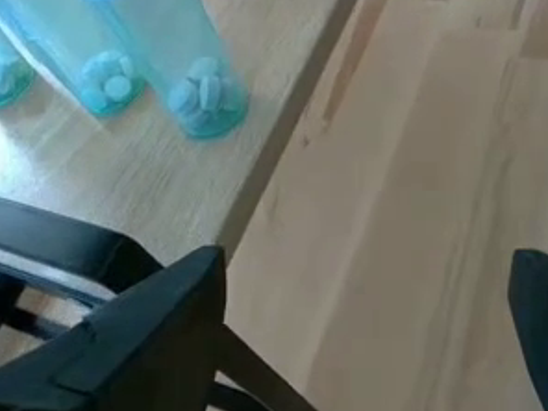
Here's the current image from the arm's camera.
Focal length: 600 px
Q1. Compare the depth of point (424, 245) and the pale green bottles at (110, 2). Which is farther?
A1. point (424, 245)

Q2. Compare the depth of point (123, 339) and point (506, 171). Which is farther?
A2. point (506, 171)

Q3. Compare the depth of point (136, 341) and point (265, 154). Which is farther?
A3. point (265, 154)

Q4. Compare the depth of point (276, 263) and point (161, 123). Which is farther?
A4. point (276, 263)

